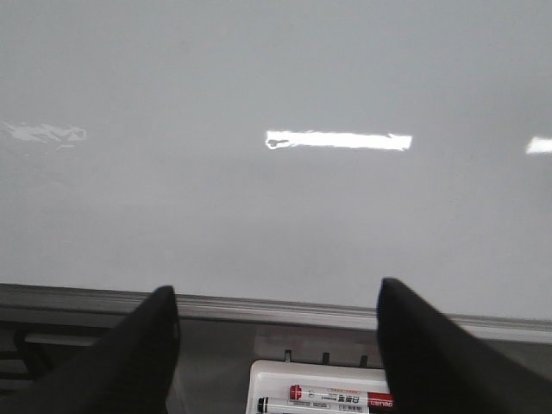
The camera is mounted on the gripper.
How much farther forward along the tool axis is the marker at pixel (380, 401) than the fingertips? 23.3 centimetres
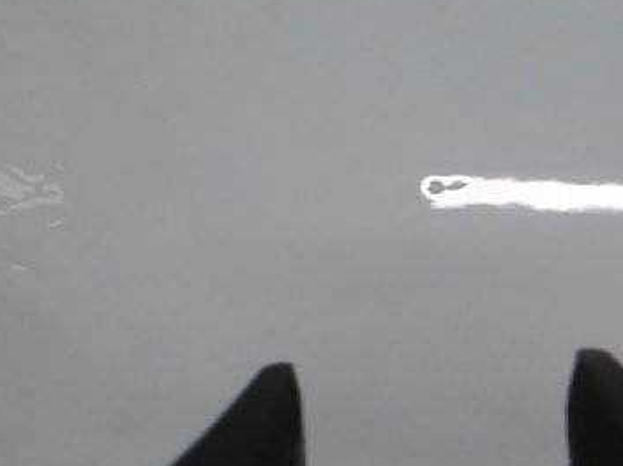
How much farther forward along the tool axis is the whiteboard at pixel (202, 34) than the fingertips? 26.7 centimetres
